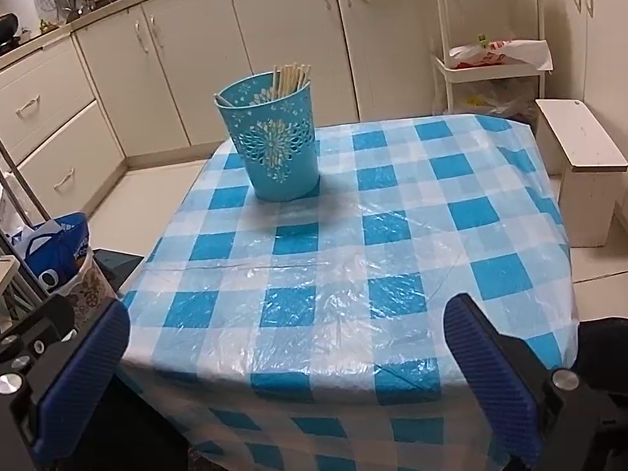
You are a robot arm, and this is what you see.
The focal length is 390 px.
The span of the blue cup at [272, 134] along its longest direction is 194mm.
The blue cup at [272, 134] measures 116mm across.
Comparing how far the blue cup at [272, 134] and the white stool at [579, 151] are from the camera, the nearer is the blue cup.
